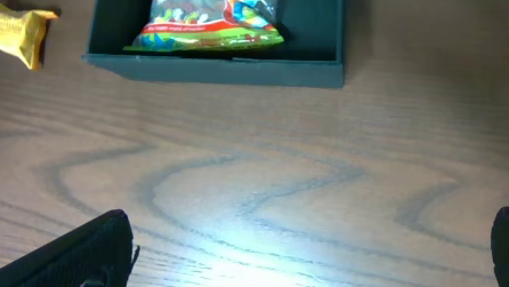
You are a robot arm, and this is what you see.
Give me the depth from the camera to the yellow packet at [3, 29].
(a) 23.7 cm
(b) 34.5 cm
(b) 34.5 cm
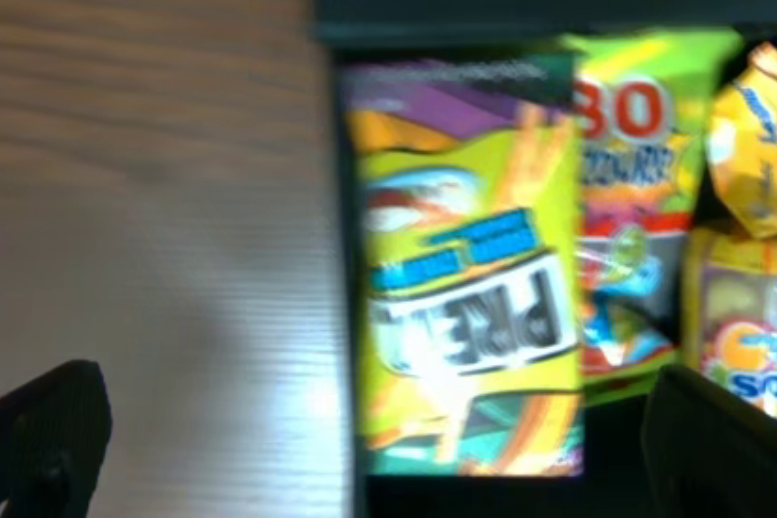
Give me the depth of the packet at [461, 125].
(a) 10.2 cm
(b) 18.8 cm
(b) 18.8 cm
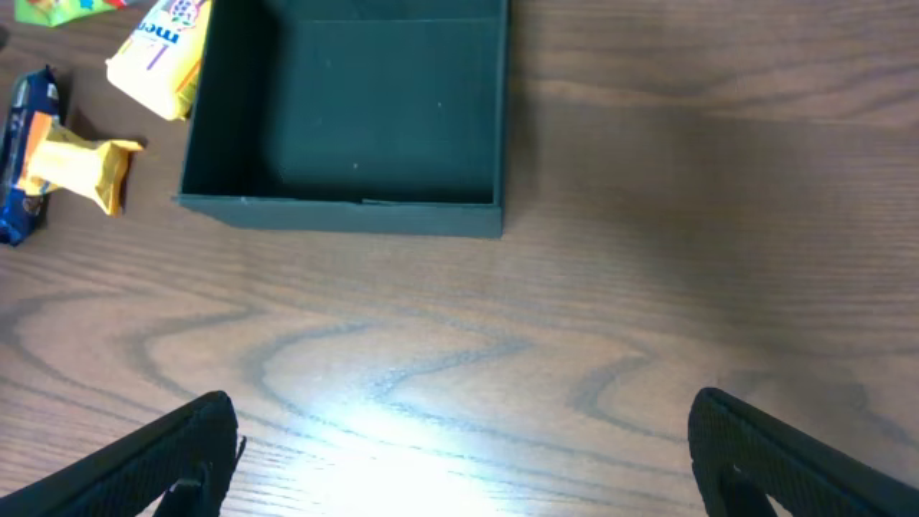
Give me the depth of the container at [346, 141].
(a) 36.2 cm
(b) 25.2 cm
(a) 36.2 cm
